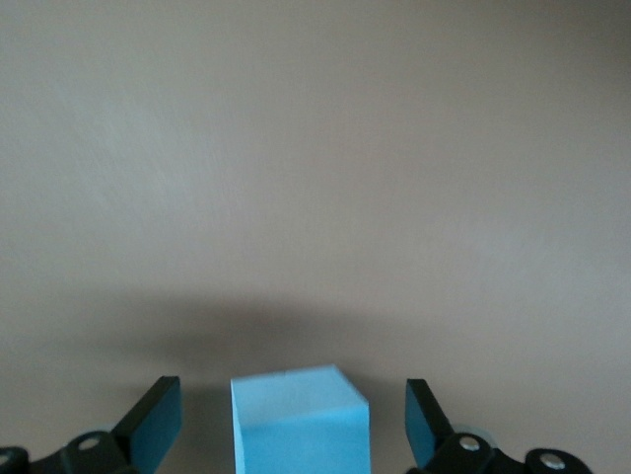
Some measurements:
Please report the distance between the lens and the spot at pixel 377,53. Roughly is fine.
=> 0.23 m.
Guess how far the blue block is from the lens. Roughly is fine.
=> 0.16 m.
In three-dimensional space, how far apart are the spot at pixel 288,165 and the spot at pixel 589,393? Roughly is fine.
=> 0.27 m.
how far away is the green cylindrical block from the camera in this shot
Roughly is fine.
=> Not visible.
